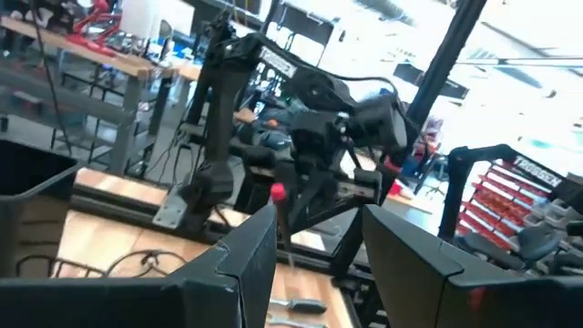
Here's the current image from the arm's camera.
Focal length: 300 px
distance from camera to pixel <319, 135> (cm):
35.2
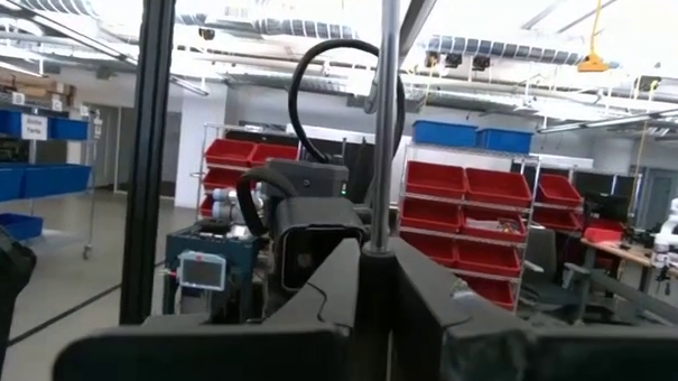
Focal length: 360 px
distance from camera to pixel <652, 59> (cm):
381.4
